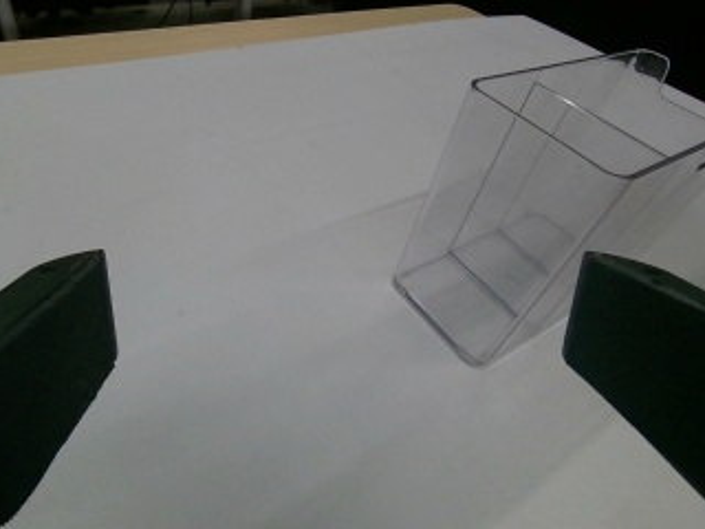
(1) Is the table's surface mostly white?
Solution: Yes, the surface is mostly white.
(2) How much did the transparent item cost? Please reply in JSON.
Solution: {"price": null, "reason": "The photo doesn't show what it cost."}
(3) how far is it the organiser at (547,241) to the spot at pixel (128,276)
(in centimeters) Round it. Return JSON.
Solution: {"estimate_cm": 17}
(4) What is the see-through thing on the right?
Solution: It's a clear plastic container with an open top.
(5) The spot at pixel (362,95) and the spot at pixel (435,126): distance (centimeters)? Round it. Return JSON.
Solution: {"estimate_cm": 6}
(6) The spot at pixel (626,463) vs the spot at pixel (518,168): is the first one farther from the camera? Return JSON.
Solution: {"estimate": true}
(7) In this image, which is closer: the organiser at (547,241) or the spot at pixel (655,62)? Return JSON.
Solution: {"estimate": "organiser at (547,241)"}
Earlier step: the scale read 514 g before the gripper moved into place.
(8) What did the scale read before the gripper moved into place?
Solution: The scale read 514 g.
